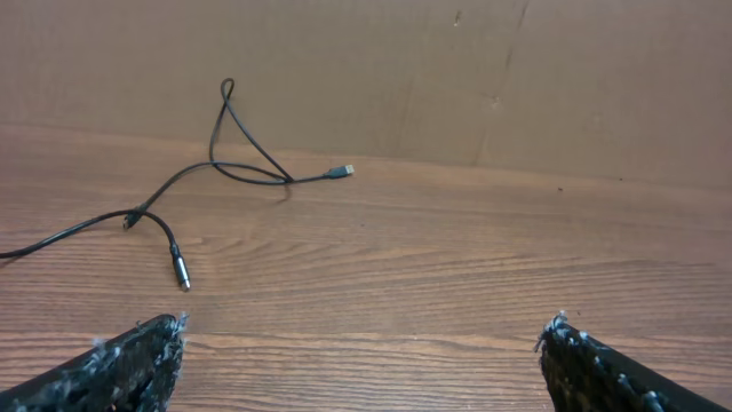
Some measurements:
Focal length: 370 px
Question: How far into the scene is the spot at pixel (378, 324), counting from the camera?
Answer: About 12.5 inches.

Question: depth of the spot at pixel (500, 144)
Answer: About 25.4 inches.

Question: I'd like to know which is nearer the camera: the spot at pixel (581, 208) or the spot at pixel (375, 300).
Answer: The spot at pixel (375, 300).

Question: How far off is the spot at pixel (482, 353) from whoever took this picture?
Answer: About 12.1 inches.

